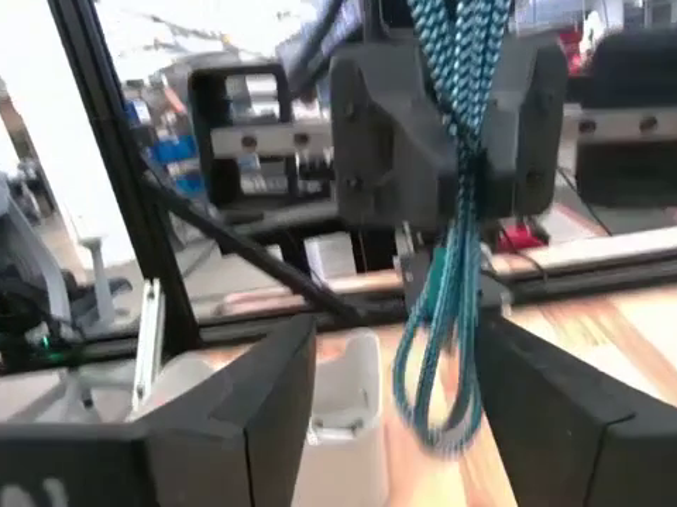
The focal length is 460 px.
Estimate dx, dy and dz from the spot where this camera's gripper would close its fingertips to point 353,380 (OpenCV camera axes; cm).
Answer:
(0.1, 10.1, 32.2)

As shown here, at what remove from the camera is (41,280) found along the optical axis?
1.707 meters

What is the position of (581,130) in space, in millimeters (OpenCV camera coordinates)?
(85, -43, 157)

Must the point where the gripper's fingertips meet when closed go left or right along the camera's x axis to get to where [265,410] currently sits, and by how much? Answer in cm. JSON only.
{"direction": "left", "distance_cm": 2.4}

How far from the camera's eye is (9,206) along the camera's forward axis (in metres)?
1.552

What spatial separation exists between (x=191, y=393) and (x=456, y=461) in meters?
0.353

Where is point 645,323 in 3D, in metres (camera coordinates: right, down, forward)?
(0.340, 0.077, 0.493)

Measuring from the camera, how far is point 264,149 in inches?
6.61

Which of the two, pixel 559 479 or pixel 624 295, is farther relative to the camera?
pixel 624 295

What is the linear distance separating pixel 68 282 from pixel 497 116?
2089mm

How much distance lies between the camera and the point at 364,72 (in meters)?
0.137

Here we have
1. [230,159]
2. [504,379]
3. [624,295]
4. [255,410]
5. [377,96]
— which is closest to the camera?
[255,410]

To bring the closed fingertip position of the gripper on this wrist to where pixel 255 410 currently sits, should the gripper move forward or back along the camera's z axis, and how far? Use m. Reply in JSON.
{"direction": "back", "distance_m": 0.045}

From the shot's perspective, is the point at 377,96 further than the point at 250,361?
Yes

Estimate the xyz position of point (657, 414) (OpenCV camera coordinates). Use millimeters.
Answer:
(43, 22, 59)

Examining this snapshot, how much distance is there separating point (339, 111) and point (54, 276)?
190.2 cm

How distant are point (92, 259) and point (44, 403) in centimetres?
74.8

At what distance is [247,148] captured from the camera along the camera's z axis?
0.169 meters

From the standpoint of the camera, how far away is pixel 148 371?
538mm

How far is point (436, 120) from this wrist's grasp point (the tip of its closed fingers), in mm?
54

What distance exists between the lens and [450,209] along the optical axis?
101 mm

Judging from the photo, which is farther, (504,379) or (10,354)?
(10,354)

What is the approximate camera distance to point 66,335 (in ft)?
2.272

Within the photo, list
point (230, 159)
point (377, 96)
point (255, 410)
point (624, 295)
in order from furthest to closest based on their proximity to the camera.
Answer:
point (624, 295) > point (230, 159) > point (377, 96) > point (255, 410)

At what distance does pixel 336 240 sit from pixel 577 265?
622 millimetres

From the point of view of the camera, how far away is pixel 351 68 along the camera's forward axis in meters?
0.139
